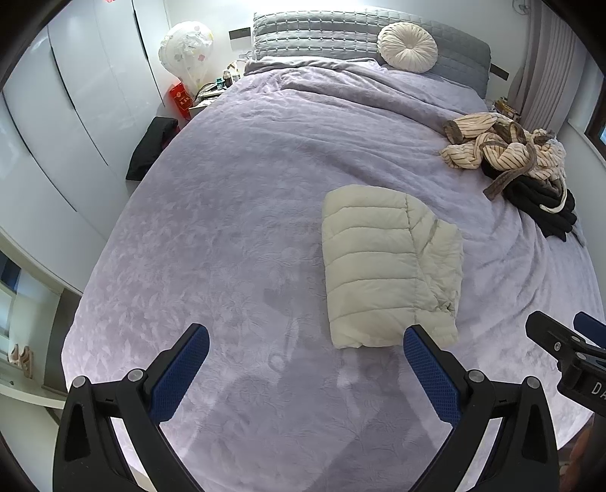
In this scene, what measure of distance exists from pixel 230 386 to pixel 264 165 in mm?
534

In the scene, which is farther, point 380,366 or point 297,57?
point 297,57

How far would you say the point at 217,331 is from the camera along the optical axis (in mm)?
375

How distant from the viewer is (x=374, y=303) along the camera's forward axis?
0.991ft

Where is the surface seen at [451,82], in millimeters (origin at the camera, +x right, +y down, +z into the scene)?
(955, -1149, 968)

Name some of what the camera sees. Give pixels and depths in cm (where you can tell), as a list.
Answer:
- lavender embossed bedspread [235, 211]: 51.4 cm
- red box [178, 96]: 137.6 cm
- round cream pleated cushion [407, 46]
- dark garment [150, 150]: 118.0 cm
- grey quilted headboard [341, 28]
- balloon-shaped white lamp [186, 47]

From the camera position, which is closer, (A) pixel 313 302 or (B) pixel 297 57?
(A) pixel 313 302

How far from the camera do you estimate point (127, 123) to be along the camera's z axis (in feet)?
3.450

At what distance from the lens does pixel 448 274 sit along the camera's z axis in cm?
32.1

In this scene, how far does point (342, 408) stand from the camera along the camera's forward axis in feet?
0.990

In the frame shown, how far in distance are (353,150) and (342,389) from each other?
1.879 ft

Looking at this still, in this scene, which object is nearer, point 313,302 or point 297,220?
point 313,302

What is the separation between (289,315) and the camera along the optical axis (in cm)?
39.0

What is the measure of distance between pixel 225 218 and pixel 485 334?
615 mm

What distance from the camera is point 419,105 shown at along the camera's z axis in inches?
27.95

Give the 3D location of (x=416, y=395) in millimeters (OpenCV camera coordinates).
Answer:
(183, 225, 305)

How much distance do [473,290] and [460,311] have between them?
0.200ft

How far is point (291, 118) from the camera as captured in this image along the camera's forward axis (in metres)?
0.758
